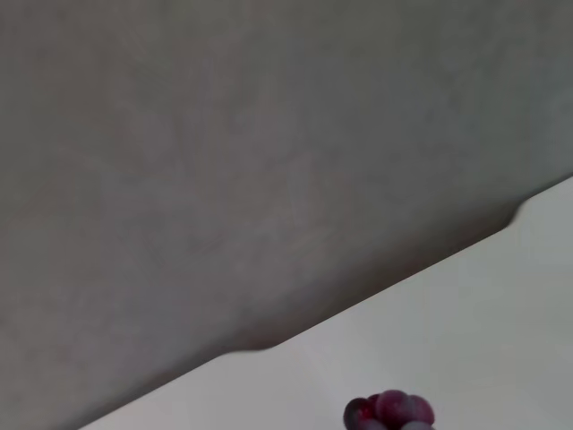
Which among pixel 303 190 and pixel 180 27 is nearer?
pixel 180 27

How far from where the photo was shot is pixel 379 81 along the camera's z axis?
49.4cm

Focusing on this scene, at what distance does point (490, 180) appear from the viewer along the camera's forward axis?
0.625 meters

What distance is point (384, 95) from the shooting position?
0.504m

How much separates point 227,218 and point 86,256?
0.129 meters

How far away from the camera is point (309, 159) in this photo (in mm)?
513

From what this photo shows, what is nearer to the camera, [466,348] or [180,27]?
[180,27]

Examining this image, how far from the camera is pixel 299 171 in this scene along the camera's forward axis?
516mm

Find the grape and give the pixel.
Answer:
(389, 409)

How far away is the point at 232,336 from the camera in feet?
1.947

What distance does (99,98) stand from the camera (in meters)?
0.413

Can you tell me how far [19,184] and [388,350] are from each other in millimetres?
366

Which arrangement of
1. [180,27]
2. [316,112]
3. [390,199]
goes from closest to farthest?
[180,27] → [316,112] → [390,199]

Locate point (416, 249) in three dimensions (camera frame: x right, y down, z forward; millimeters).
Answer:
(161, 38, 645)

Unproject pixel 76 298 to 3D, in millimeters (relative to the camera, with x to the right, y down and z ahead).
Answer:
(-184, 74, 496)

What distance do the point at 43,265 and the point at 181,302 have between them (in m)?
0.136

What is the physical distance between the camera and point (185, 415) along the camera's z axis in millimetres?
526

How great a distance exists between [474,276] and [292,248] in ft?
0.675
